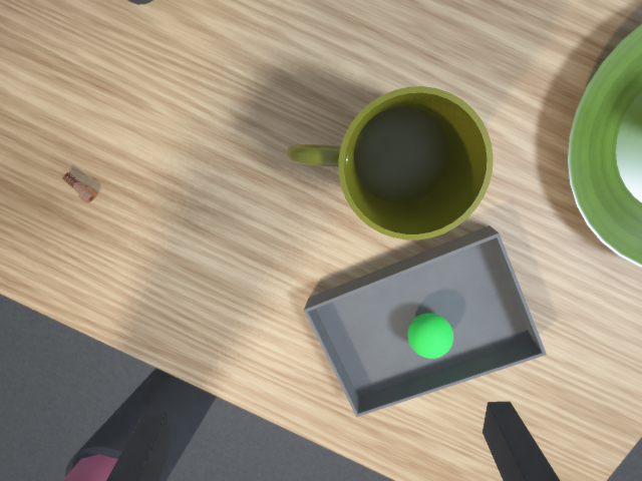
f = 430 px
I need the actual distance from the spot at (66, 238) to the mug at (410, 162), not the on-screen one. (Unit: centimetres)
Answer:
Around 30.1 cm, point to point.
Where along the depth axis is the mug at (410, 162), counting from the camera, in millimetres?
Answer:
Around 326 mm.
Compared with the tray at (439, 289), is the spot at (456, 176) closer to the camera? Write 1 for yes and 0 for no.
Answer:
1
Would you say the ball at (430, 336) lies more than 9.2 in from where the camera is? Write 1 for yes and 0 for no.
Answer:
1
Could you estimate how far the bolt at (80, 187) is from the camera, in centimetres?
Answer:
35.7 cm or so.
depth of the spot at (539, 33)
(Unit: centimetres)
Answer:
29.9 cm or so.
